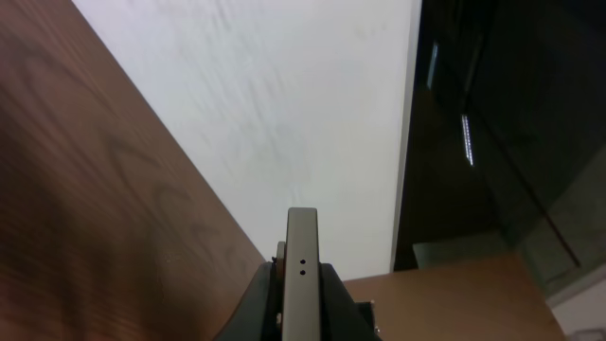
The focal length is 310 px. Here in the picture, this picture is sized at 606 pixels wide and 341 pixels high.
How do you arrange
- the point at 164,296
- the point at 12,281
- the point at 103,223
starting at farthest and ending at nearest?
the point at 164,296 → the point at 103,223 → the point at 12,281

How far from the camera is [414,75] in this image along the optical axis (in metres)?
0.420

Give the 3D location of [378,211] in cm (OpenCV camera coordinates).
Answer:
(16.6, 9.4, 70.6)

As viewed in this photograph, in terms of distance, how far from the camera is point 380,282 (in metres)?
1.007

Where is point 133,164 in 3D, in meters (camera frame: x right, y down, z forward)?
(-0.205, -0.008, 0.363)

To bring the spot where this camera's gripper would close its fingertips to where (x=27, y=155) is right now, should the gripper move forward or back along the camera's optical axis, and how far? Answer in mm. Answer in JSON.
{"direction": "forward", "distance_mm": 142}

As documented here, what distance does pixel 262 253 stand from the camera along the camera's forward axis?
83.4 cm

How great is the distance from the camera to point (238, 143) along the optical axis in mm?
496

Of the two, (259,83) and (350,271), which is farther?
(350,271)

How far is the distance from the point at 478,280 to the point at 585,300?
1.168 m

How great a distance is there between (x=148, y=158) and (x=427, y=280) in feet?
2.964

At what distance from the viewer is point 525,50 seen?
4.293 ft

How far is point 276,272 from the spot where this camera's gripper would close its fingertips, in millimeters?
13

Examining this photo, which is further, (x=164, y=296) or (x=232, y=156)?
(x=232, y=156)

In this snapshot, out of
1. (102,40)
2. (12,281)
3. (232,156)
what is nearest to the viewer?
(12,281)

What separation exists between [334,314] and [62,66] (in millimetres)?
345

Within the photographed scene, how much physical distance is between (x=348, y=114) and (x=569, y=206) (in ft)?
6.232

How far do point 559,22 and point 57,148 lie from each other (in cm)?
163.7

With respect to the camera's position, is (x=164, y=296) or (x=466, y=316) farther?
(x=466, y=316)

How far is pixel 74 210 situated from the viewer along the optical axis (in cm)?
27.1

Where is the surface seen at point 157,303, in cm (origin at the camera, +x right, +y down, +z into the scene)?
(-17.7, 15.9, 36.6)

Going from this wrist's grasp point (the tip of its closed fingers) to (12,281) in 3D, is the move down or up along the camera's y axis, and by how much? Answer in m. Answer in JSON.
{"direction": "down", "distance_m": 0.044}

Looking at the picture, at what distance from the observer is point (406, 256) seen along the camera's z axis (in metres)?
1.026

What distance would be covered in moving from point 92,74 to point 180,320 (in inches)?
12.48

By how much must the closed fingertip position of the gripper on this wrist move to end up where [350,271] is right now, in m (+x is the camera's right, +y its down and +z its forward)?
(0.146, 0.290, 0.893)

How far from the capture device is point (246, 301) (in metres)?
0.069

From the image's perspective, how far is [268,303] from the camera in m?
0.068
